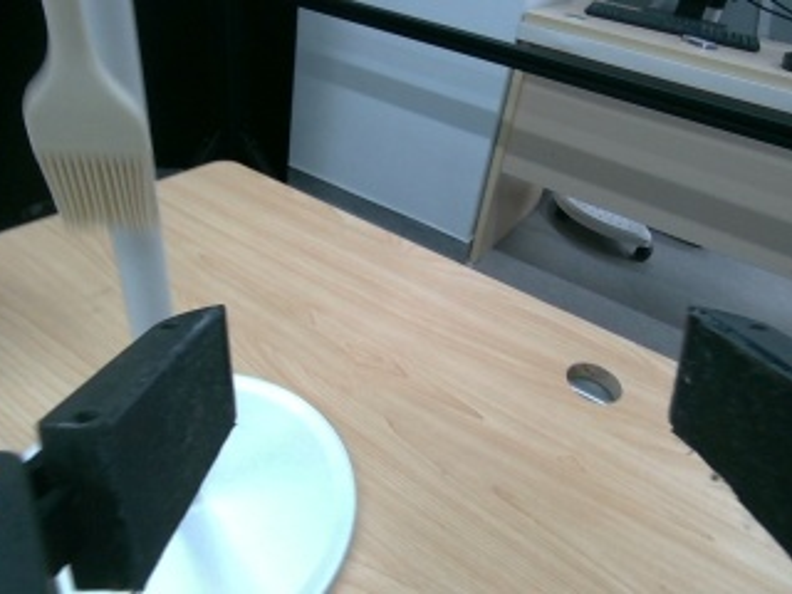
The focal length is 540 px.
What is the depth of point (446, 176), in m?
1.672
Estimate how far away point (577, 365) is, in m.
0.494
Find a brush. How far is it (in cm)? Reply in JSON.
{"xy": [85, 95], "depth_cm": 12.4}
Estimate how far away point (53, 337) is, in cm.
42.8
